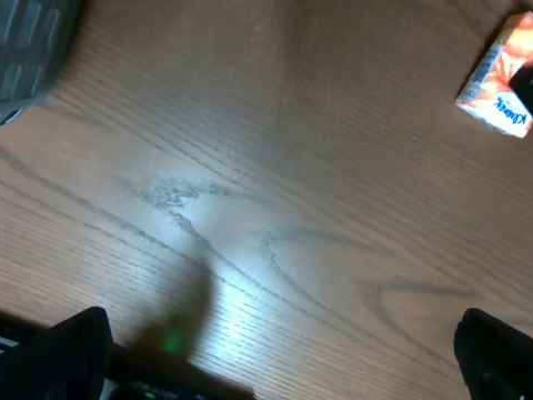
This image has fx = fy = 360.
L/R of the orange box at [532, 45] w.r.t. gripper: right
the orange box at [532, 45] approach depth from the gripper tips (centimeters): 20.3
